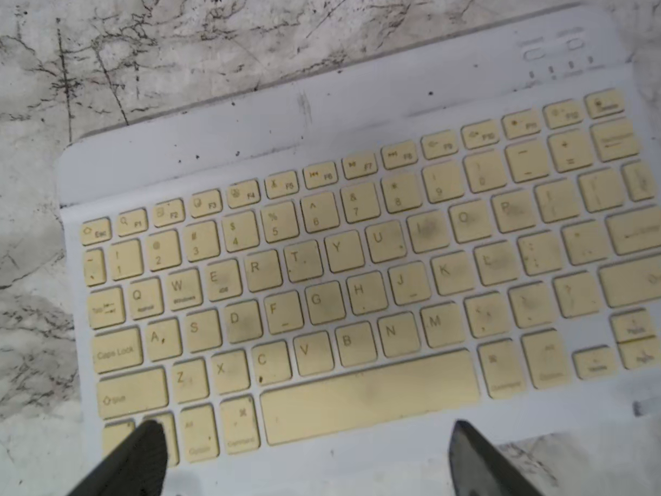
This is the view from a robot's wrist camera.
**Question:** which of pixel <39, 363> and pixel <147, 438> does the camera see from farther away
**Answer:** Pixel <39, 363>.

**Question:** Would pixel <609, 375> be more than 8.4 inches from the camera in this shot? (yes/no)
**Answer:** no

**Question:** Please compute the straight-line distance between pixel <147, 438> and pixel <175, 318>.
**Answer:** It's about 2.8 inches.

